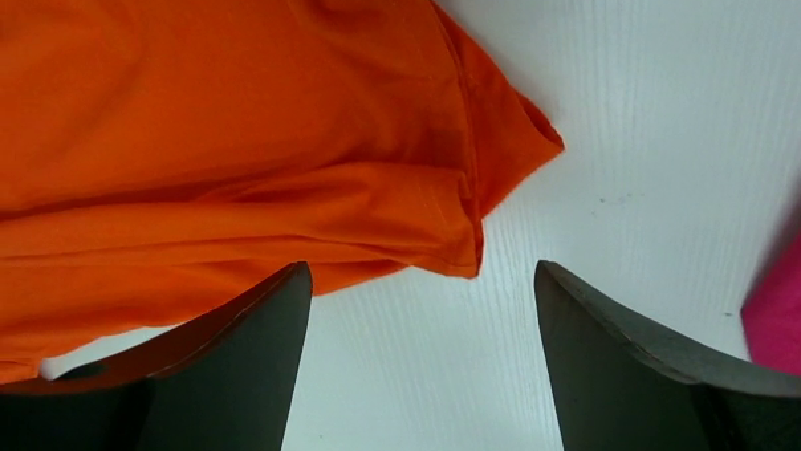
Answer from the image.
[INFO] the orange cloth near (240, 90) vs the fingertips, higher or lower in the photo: Higher
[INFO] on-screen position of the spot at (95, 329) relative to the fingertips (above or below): Below
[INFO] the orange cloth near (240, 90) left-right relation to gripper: Left
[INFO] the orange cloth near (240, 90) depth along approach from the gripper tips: 0.101 meters
